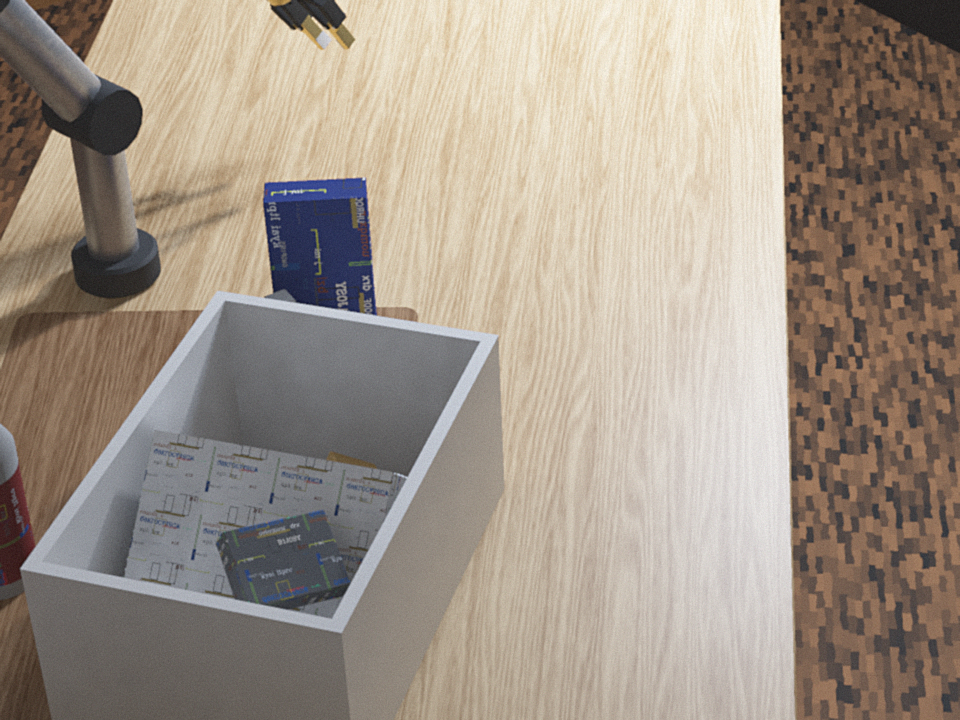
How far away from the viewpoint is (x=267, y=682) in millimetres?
1711

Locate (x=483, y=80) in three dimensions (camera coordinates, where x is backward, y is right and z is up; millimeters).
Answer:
(-2635, 4, 323)

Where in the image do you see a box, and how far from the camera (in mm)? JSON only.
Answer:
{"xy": [321, 242], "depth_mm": 2131}

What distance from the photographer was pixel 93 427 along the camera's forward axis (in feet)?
7.009

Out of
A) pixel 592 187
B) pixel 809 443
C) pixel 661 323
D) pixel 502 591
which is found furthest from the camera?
pixel 809 443

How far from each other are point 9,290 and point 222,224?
23.6 centimetres

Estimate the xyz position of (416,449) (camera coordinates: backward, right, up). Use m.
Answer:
(-2.031, -0.057, -0.080)

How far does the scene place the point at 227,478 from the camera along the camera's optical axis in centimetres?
183.7

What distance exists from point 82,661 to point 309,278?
0.520 meters

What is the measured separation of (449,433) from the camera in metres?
1.843

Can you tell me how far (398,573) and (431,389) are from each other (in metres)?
0.259

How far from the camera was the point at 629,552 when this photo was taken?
1.968 m

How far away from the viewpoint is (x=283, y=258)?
2.140 metres

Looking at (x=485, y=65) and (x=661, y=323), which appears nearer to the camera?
(x=661, y=323)

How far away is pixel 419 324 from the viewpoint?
1.958 m

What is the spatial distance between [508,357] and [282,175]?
1.386 ft

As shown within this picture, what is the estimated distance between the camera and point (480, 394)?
1915mm

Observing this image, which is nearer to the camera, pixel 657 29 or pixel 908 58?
pixel 657 29
